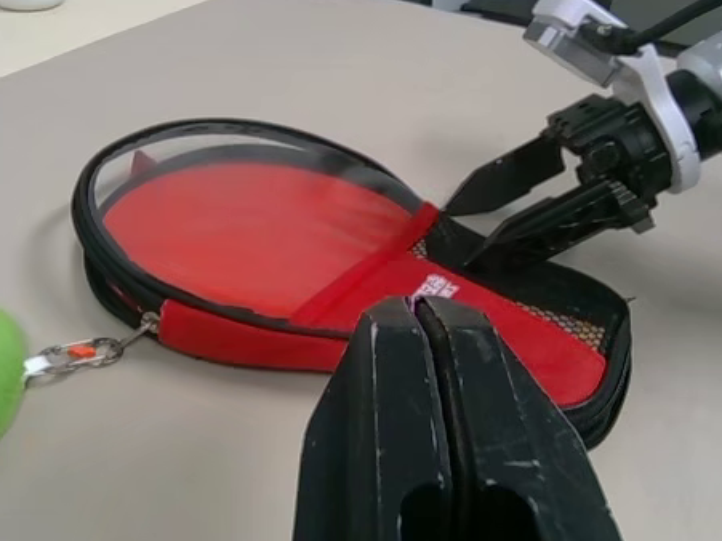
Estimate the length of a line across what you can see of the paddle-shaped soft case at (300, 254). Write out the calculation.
Real size ≈ 26.6 cm
Opposite edges: (73, 204), (628, 328)
Size in the image = √((628 − 73)² + (328 − 204)²) = 569 px
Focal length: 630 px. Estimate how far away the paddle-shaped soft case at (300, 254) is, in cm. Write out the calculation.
Depth = focal length × real size ÷ size in the image = 630 × 26.6 ÷ 569 = 29.5 cm
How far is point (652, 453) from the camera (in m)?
0.26
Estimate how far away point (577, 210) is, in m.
0.29
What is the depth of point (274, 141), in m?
0.38
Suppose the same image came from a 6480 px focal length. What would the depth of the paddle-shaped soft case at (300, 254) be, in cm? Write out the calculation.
Depth = focal length × real size ÷ size in the image = 6480 × 26.6 ÷ 569 = 302.9 cm
